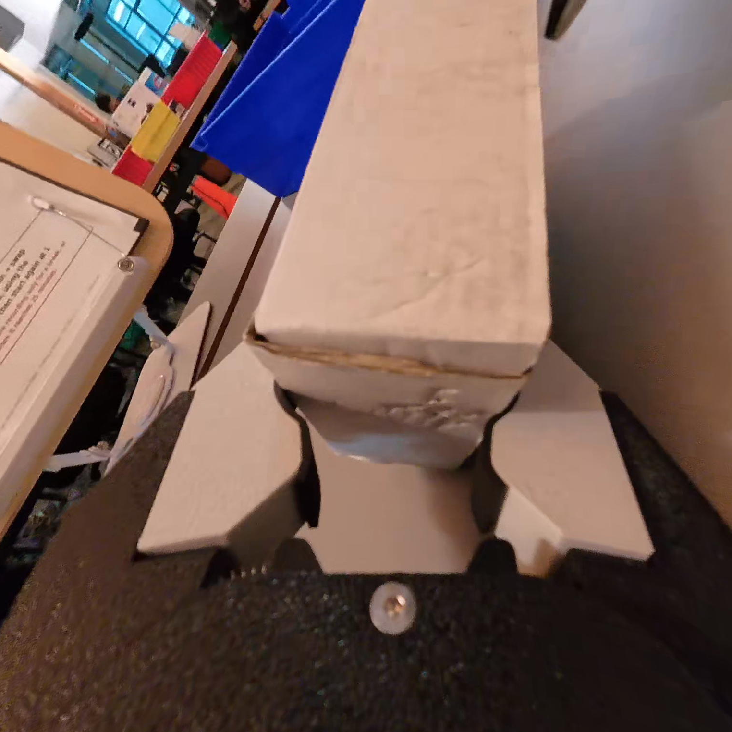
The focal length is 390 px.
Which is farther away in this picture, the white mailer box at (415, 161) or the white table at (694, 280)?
The white table sits farther back.
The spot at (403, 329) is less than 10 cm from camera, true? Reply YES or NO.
YES
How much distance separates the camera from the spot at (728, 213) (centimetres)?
About 12.0 cm from the camera.
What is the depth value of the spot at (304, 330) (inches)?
2.7 in, roughly.
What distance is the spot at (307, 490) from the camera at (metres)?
The depth is 0.076 m.
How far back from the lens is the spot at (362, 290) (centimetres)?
Approximately 6.8 cm.
